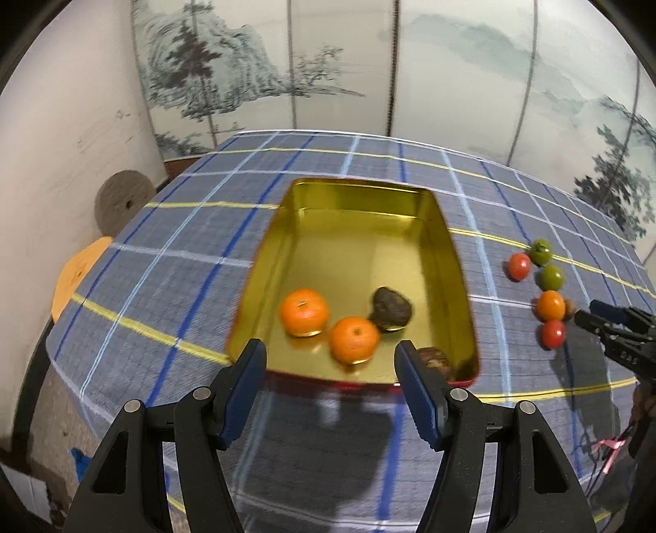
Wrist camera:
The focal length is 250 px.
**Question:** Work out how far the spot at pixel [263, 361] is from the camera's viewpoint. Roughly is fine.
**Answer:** 108 millimeters.

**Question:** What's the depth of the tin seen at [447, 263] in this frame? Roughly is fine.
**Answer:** Looks like 229 millimeters.

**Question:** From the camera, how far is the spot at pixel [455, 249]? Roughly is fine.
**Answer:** The spot at pixel [455, 249] sits about 211 millimeters away.

